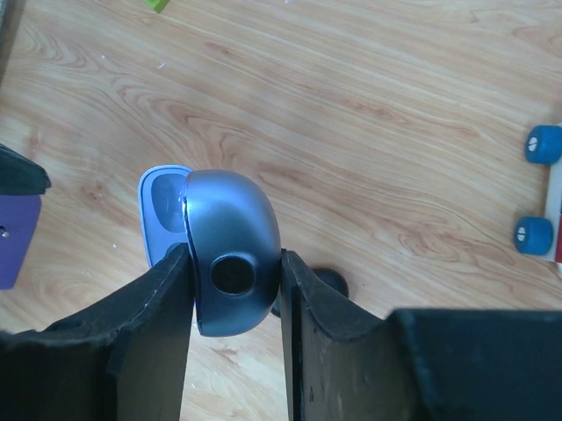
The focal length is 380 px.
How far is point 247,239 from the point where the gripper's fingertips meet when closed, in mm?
29

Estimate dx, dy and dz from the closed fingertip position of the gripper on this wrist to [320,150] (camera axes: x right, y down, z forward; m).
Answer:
(0.049, -0.067, 0.167)

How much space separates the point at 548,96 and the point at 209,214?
0.946ft

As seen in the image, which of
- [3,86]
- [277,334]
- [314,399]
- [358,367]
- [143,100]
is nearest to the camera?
[358,367]

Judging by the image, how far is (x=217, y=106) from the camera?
0.332 meters

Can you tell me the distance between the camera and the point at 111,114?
350 millimetres

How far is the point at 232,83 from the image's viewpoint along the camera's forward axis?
0.330 m

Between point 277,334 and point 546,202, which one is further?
point 277,334

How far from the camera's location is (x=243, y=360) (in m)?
0.323

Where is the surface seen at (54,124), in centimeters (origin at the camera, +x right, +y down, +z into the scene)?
(-22.9, -8.7, 36.1)

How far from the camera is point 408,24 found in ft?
1.001

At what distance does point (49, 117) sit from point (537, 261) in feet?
1.468

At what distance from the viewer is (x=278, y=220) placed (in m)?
0.320

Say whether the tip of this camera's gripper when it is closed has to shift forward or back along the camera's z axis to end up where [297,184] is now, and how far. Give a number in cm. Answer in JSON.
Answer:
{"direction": "forward", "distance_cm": 17.0}

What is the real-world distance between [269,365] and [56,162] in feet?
0.927

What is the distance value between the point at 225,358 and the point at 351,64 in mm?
271

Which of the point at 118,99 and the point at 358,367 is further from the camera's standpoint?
the point at 118,99

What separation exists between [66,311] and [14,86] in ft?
0.789

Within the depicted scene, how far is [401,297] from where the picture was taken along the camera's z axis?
30.3 cm

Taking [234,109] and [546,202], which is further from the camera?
[234,109]

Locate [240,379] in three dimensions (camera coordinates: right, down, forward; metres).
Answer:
(-0.036, 0.146, 0.324)

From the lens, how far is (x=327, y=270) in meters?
0.300

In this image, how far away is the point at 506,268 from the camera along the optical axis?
11.45 inches

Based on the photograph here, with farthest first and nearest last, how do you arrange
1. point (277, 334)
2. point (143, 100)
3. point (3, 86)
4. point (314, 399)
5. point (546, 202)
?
point (3, 86) → point (143, 100) → point (277, 334) → point (546, 202) → point (314, 399)

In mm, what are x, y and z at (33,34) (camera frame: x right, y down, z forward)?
(-256, -183, 367)

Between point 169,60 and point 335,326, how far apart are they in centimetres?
33.4

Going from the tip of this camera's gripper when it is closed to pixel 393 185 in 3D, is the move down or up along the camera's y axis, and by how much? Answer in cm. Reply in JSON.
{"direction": "up", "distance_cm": 3.7}
